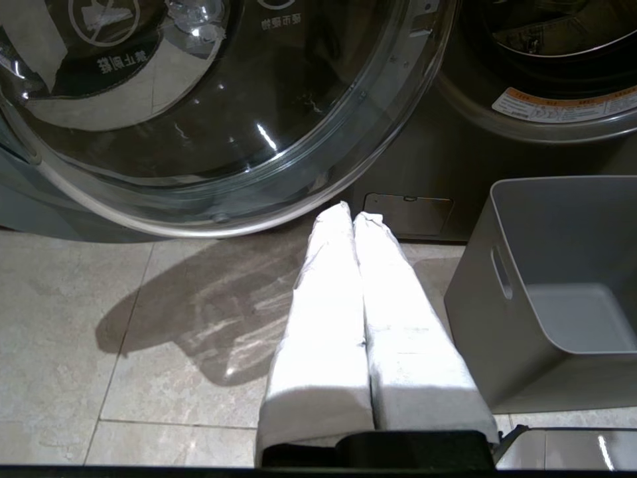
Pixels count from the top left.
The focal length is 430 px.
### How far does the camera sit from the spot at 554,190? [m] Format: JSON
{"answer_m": 0.656}

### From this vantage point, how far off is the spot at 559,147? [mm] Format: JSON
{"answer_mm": 710}

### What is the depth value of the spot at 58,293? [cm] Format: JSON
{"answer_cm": 84.0}

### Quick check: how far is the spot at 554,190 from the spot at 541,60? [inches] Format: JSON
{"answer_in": 9.1}

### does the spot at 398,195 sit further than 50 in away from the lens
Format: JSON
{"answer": false}

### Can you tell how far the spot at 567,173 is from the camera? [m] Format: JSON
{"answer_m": 0.758}

